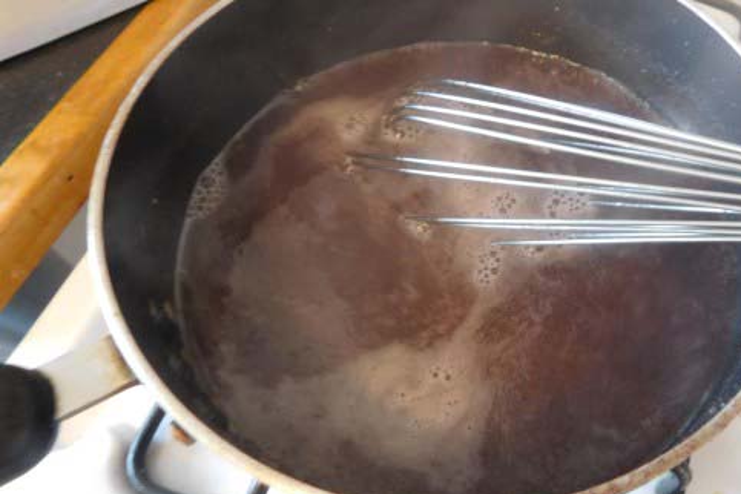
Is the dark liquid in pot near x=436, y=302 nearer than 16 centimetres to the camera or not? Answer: nope
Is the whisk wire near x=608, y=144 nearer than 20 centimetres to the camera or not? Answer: nope
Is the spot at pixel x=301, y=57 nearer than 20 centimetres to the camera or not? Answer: nope
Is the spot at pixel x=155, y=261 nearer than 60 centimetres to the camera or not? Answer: yep
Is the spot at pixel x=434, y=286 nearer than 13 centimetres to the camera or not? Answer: nope
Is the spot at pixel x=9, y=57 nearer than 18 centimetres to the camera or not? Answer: nope
